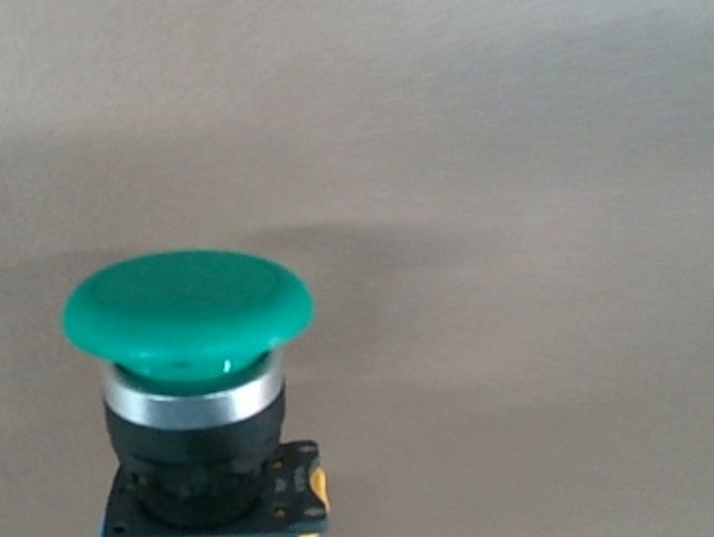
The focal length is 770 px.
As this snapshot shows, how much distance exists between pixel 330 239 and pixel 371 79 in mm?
35

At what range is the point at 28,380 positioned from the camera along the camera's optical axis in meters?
0.168

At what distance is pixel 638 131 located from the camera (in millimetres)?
174

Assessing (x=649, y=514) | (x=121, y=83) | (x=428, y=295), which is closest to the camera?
(x=121, y=83)

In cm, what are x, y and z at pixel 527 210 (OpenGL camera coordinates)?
(3.7, 1.3, -17.5)

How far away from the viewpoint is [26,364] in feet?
0.548

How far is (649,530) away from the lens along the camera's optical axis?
0.660 feet

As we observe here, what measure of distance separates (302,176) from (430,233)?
31mm

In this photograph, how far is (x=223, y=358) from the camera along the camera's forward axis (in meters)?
0.118

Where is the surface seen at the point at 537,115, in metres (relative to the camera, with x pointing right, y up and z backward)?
(0.038, 0.033, -0.170)

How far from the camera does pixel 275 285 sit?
13.4 cm

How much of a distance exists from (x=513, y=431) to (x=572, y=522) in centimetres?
3.1

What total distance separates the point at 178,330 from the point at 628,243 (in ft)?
0.359

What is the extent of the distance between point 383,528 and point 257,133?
0.333 feet

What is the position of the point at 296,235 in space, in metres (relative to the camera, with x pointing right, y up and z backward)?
(-0.014, 0.007, -0.169)

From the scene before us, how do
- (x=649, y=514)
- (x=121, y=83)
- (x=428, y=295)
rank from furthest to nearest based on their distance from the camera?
1. (x=649, y=514)
2. (x=428, y=295)
3. (x=121, y=83)

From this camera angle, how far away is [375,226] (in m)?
0.171

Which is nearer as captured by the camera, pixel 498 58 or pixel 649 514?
pixel 498 58

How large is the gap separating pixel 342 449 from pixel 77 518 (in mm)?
67

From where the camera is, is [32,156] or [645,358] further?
[645,358]

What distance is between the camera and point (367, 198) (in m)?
0.169

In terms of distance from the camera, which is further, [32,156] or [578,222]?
[578,222]

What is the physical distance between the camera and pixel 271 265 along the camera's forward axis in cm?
14.1
